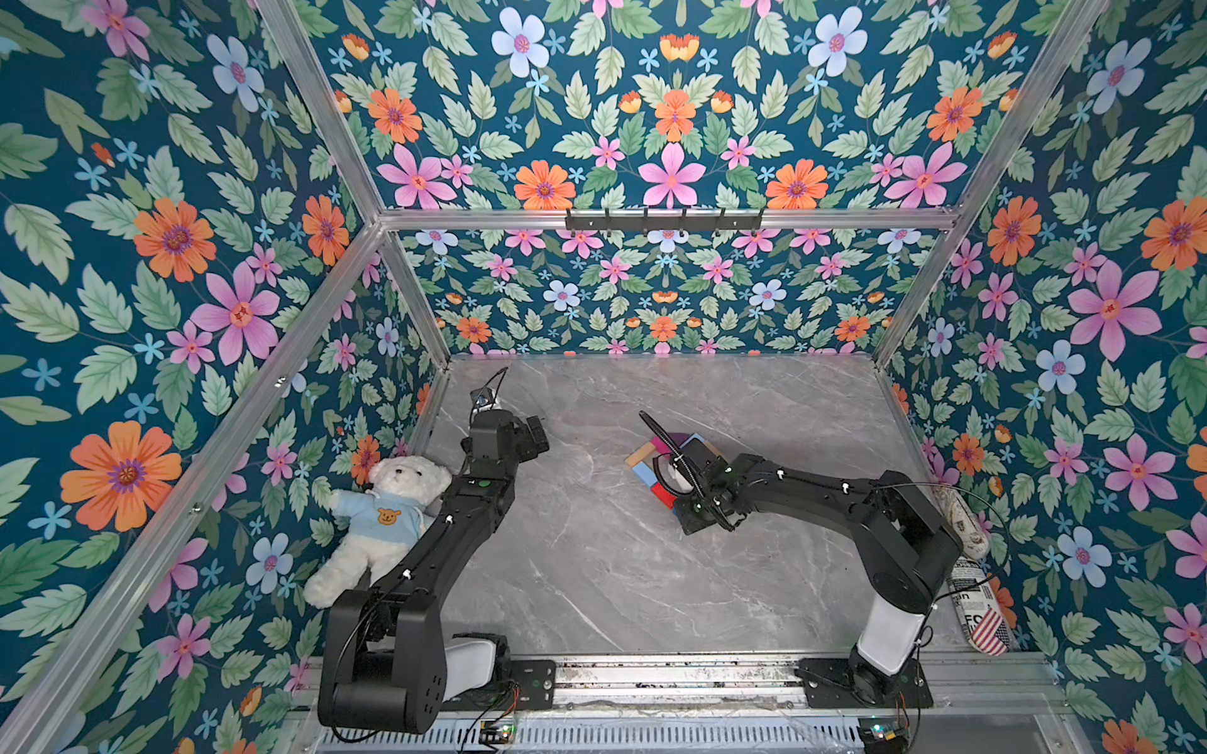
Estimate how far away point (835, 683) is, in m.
0.729
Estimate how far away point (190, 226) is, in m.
0.585
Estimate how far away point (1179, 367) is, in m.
0.585
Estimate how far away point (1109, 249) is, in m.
0.668
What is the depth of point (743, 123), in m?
0.822
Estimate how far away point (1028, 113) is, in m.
0.784
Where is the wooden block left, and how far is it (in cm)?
(632, 462), 100.7 cm
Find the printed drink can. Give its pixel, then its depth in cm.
(982, 611), 79.6 cm
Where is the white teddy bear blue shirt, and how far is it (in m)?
(381, 518), 0.849 m
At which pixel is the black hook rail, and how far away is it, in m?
(583, 218), 0.939 m
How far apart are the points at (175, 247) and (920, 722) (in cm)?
121.8
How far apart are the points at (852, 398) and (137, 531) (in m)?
1.268
